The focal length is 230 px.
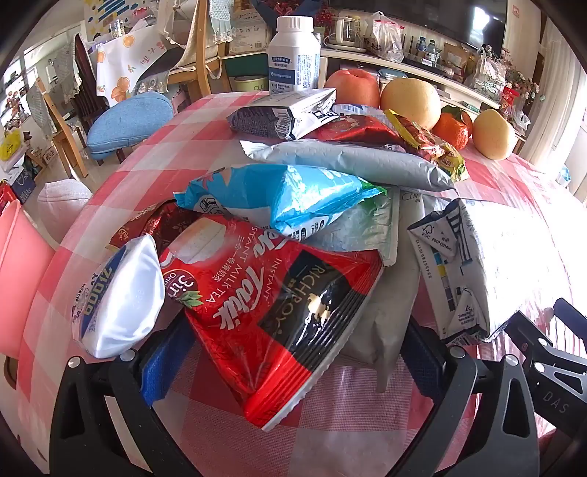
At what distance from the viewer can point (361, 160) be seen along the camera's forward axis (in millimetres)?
119

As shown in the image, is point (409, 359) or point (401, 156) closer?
point (409, 359)

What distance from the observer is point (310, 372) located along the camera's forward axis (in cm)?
6.5

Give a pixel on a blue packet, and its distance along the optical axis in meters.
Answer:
(282,198), 0.084 meters

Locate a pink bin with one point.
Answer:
(18, 278)

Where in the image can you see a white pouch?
(117,300)

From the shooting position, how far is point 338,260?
0.292ft

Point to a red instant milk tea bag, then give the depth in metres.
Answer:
(278, 312), 0.075 metres

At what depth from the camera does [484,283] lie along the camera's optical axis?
2.42 inches

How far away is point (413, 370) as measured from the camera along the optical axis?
74 mm

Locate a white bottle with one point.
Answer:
(293, 55)

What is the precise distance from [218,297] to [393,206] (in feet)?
0.323

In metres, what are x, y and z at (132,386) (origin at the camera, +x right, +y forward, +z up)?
(-0.051, 0.046, -0.045)

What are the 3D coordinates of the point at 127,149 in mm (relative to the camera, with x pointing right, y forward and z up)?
(-1072, 1061, 601)

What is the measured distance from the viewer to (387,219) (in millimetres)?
109

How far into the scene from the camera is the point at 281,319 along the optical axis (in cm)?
7.3

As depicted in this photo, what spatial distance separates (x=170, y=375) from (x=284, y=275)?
65 mm

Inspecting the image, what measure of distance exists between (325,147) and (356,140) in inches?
1.99

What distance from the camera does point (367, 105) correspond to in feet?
0.689

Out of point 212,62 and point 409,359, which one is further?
point 212,62

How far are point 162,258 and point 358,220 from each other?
95 mm

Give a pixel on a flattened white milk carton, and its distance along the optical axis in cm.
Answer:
[466,271], 6.9 cm

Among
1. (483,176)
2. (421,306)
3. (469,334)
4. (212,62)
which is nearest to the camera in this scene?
(469,334)
